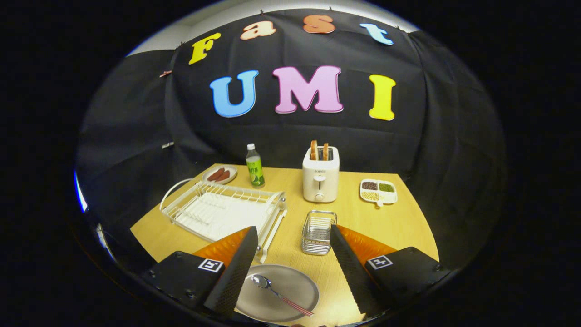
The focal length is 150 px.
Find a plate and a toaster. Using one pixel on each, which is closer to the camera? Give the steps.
Plate: at (230, 168), depth: about 76.1 cm
Toaster: at (319, 169), depth: about 44.7 cm
Depths: 44.7 < 76.1
Answer: toaster
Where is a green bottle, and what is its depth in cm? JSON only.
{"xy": [253, 157], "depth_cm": 55.6}
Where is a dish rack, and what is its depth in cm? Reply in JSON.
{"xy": [216, 209], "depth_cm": 46.8}
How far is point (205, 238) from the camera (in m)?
0.344
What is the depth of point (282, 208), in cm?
48.7
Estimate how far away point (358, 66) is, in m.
0.515
